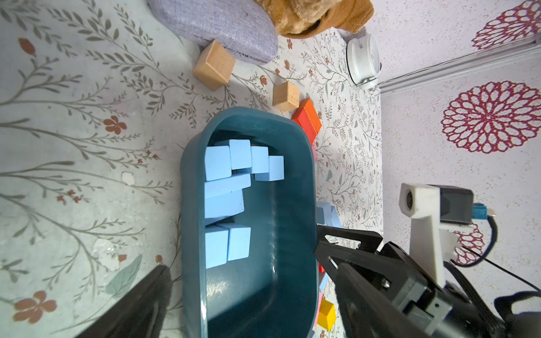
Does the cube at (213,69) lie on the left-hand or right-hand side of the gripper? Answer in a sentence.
Relative to my fingers, the cube at (213,69) is on my left.
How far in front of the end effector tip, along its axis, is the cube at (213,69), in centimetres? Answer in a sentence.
Projected onto the approach axis, the distance from the fingertips to the cube at (213,69) comes to 15.0 centimetres.
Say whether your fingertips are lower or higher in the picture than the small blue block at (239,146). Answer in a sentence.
In the picture, the fingertips appear lower than the small blue block at (239,146).
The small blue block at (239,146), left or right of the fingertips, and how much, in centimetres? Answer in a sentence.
Measured sideways from the fingers, the position of the small blue block at (239,146) is 1.8 centimetres left.
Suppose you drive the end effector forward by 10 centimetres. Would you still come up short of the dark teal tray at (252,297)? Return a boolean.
False
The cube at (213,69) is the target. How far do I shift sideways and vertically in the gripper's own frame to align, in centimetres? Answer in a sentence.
To line the gripper up with the cube at (213,69) in its own frame, it should move 4.4 centimetres left and 8.4 centimetres up.
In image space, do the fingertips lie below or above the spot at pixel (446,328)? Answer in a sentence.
In the image, the fingertips are above the spot at pixel (446,328).
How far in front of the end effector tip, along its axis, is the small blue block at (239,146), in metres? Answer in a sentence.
Measured along the approach axis, the fingertips are short of the small blue block at (239,146) by 0.118 metres.
